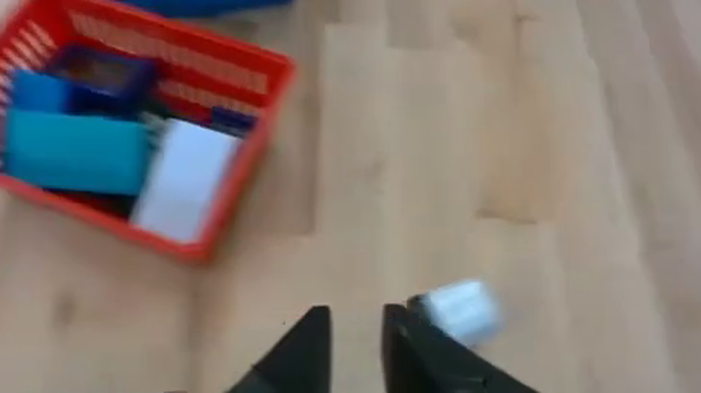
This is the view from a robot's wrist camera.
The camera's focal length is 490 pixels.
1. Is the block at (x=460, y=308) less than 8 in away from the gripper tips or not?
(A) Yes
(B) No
(A) Yes
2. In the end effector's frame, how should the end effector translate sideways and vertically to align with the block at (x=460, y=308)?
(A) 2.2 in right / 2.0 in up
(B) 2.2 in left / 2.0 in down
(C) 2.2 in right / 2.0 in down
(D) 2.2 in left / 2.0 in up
(C) 2.2 in right / 2.0 in down
